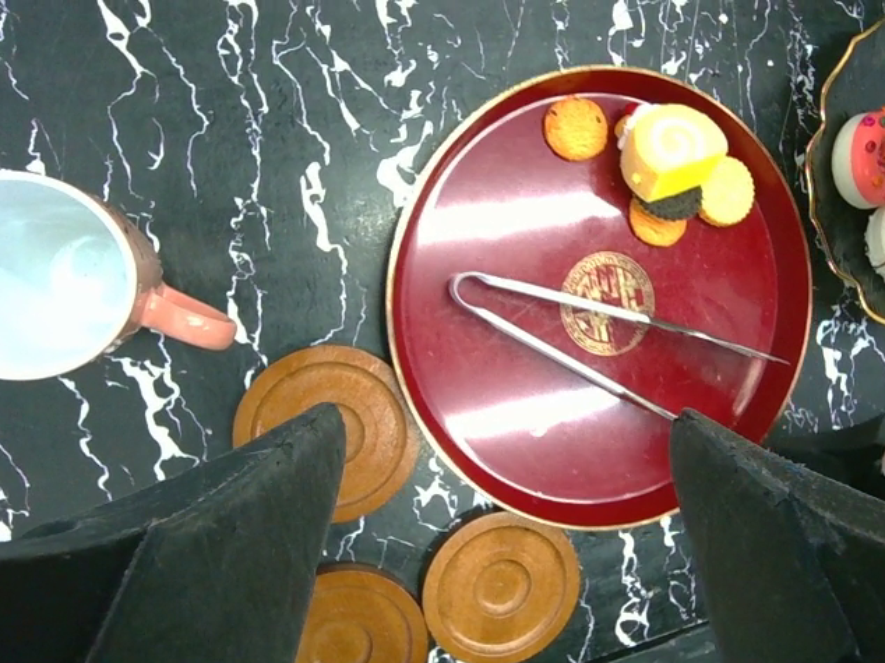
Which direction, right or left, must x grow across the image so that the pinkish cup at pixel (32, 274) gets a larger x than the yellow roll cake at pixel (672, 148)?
left
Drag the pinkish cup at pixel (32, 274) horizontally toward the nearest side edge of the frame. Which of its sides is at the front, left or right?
left
